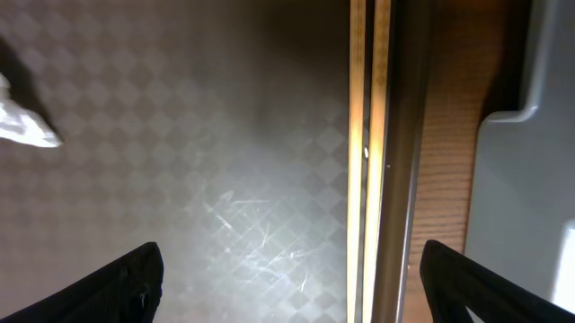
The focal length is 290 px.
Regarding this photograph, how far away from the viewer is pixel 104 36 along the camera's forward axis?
0.528ft

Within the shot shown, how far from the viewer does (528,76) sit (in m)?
0.143

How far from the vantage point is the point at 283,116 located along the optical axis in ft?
0.545

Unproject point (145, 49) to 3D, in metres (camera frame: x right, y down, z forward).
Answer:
(-0.077, -0.062, 0.162)

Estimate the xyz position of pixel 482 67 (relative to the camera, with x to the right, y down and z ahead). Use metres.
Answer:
(0.107, -0.050, 0.156)

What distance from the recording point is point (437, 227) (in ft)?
0.580

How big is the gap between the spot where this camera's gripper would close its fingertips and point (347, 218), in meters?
0.091

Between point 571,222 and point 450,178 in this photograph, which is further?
point 450,178

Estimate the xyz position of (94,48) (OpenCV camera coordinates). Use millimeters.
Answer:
(-107, -63, 163)

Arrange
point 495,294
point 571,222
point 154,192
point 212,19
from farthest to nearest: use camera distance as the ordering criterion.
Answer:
point 154,192 → point 212,19 → point 571,222 → point 495,294

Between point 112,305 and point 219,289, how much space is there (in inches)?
5.21

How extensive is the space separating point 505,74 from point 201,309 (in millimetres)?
233

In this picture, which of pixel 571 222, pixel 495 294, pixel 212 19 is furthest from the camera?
pixel 212 19

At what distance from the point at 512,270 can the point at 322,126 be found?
0.120m

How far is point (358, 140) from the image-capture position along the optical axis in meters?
0.166

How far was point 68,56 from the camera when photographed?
0.164 metres

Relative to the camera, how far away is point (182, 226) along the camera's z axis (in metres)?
0.183

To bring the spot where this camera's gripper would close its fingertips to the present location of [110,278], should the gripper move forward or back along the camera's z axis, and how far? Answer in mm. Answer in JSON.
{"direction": "back", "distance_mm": 26}

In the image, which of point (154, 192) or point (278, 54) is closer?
point (278, 54)

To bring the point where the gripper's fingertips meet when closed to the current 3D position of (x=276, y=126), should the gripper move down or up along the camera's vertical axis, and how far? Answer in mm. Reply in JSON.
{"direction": "up", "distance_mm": 54}

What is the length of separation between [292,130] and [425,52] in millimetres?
83

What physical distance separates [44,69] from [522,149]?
0.256m

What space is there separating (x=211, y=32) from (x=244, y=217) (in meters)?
0.108

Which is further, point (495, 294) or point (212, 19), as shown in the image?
point (212, 19)

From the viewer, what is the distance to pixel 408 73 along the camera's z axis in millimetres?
157

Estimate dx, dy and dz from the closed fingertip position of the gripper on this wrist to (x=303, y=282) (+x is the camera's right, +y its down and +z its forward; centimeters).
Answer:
(1.2, 4.4, 9.4)

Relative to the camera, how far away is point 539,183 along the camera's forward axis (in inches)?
5.02
